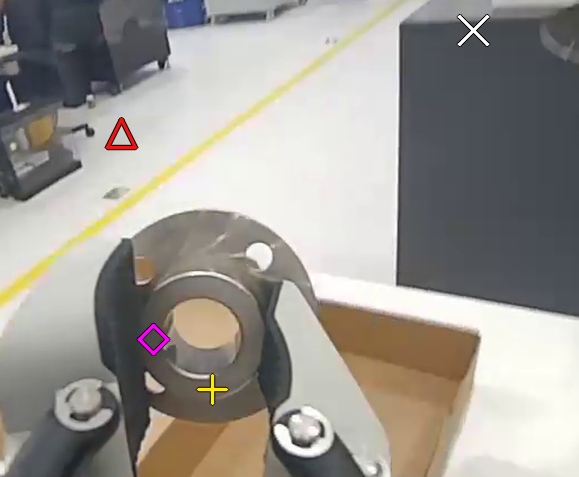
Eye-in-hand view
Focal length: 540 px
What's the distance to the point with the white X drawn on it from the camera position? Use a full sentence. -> The point with the white X drawn on it sits 3 feet from the camera.
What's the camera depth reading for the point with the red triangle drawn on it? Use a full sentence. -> The distance from the camera to the point with the red triangle drawn on it is 12 feet.
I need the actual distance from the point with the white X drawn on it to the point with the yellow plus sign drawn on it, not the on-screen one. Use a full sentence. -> Measured point to point, the point with the white X drawn on it and the point with the yellow plus sign drawn on it are 4 feet apart.
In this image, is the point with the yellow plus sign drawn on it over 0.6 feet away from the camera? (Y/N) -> N
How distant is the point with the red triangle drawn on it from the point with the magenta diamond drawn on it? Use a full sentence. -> Between the point with the magenta diamond drawn on it and the point with the red triangle drawn on it, the distance is 13 feet.
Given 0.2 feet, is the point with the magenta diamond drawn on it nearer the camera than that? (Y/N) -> N
